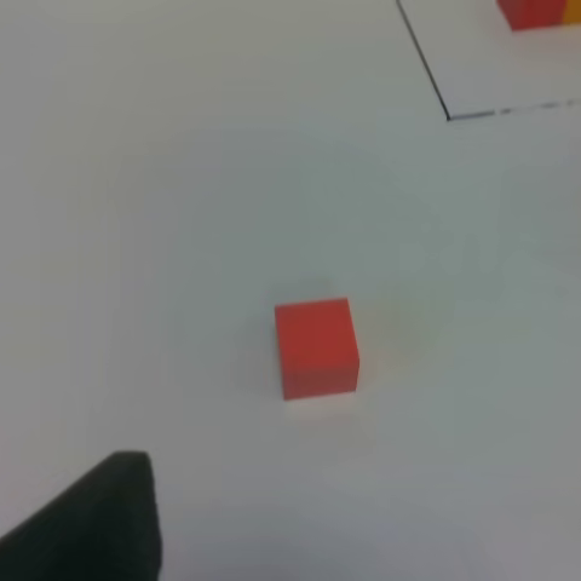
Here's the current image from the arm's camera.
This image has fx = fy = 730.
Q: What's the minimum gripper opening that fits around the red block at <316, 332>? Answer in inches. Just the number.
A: 1.5
